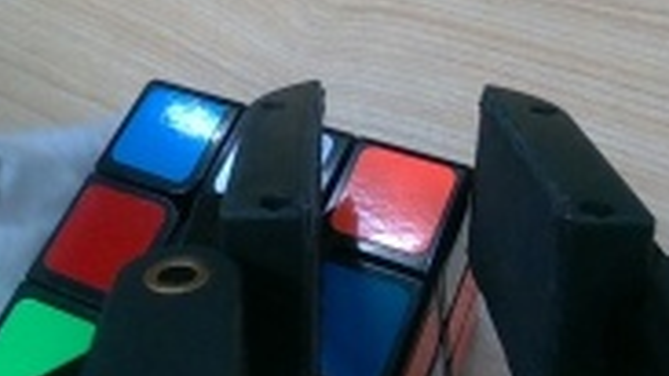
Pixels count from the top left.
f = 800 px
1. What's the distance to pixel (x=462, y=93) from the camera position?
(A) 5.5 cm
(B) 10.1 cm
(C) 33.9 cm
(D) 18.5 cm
D
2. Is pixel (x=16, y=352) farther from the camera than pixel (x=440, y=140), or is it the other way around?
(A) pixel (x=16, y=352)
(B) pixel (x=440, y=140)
B
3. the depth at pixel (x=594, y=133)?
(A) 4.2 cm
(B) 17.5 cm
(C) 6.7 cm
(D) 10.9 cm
B
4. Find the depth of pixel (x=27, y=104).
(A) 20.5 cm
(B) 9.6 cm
A
